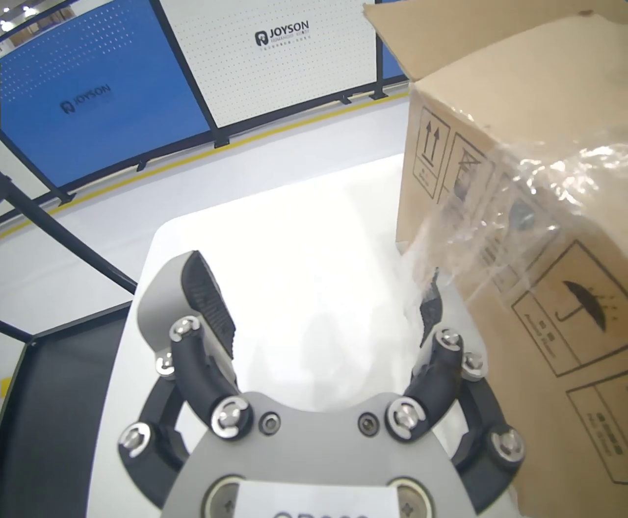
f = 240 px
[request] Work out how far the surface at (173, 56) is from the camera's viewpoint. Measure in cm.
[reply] That's 149 cm.
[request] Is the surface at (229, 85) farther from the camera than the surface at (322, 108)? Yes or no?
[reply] no
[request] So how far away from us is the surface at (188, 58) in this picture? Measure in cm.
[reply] About 153 cm from the camera.
